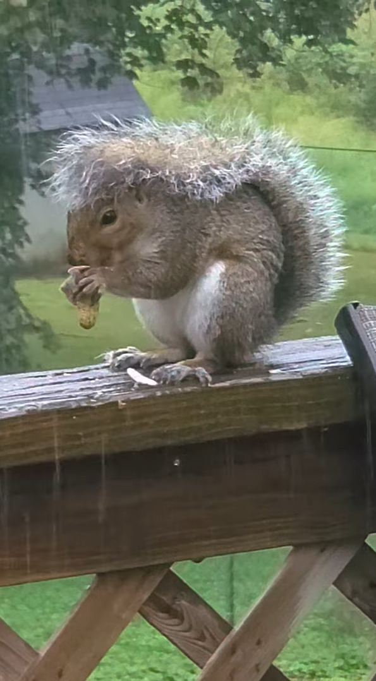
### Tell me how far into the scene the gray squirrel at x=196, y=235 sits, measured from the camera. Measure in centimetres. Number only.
91.3

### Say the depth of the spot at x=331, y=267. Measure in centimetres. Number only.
95.7

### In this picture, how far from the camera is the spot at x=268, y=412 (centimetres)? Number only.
83.0

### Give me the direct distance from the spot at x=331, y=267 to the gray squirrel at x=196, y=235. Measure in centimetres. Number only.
10.5

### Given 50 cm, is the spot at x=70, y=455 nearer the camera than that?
No.

